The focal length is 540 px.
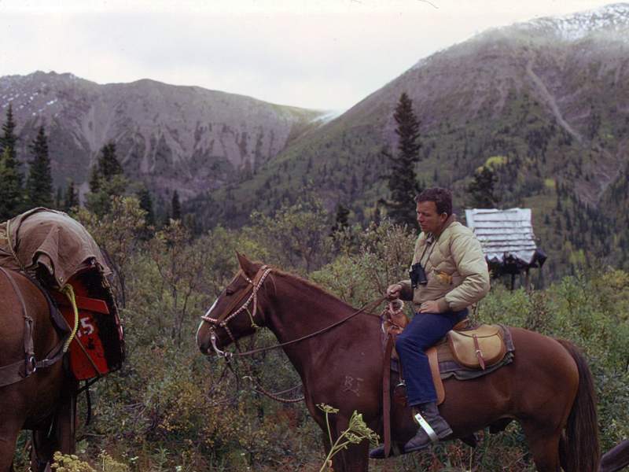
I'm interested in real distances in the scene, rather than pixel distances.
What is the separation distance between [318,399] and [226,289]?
132cm

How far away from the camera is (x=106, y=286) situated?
464cm

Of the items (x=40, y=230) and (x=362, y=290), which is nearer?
(x=40, y=230)

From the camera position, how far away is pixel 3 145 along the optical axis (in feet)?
169

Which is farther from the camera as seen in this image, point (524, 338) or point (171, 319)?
point (171, 319)

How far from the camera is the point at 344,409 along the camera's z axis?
458 cm

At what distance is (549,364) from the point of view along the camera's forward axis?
4773 millimetres

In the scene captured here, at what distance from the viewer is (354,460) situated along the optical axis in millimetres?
4520

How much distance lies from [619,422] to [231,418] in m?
4.98

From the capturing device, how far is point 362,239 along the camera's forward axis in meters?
10.8

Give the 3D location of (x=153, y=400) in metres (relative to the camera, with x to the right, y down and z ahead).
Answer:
(-2.21, 2.25, 7.38)

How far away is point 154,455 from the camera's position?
6500mm

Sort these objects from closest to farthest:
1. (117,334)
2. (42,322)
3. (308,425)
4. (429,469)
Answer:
(42,322) < (117,334) < (429,469) < (308,425)

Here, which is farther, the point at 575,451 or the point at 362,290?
the point at 362,290

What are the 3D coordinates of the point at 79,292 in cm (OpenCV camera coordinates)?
(-199, 48, 456)

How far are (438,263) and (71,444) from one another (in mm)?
3490

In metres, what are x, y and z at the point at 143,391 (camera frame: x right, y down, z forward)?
(-2.43, 2.21, 7.65)

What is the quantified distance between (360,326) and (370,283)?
432 centimetres

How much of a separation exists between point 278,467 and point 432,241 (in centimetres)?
413

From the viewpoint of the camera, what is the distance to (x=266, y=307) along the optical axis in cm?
510

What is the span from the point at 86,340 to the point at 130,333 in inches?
211

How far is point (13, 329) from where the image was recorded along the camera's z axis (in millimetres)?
3713

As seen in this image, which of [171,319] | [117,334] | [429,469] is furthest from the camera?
[171,319]
